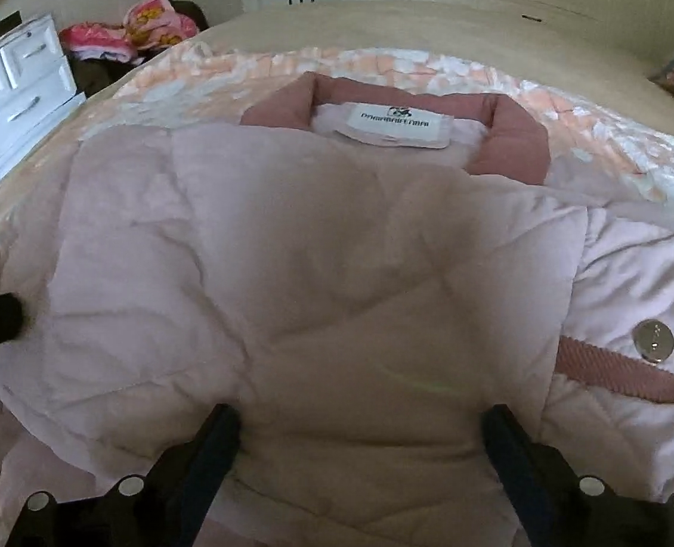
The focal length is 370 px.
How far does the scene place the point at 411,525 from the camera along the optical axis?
0.272ft

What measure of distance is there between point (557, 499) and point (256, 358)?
93 mm

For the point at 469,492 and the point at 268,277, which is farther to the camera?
the point at 268,277

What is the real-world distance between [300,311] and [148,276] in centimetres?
6.1

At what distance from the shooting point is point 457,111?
277mm

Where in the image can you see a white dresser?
(2, 92)

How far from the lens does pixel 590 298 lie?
0.11m

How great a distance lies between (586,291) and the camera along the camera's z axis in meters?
0.12

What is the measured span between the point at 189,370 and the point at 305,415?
4.1cm

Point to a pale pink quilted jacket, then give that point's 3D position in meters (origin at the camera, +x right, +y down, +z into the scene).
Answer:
[365, 258], at (0.010, -0.005, 0.126)

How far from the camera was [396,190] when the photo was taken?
140 mm

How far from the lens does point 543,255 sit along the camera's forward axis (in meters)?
0.12

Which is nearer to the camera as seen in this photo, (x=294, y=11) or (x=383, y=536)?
(x=383, y=536)

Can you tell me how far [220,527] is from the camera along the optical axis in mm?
101

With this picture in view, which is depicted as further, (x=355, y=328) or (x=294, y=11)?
(x=294, y=11)

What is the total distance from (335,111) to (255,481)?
272 mm

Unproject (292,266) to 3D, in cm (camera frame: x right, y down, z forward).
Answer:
(-1.5, -0.2, 12.6)

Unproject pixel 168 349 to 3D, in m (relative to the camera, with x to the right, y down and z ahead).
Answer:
(-0.057, 0.024, 0.112)

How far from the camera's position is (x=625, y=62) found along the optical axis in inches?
29.84

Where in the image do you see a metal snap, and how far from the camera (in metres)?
[654,335], 0.099 metres
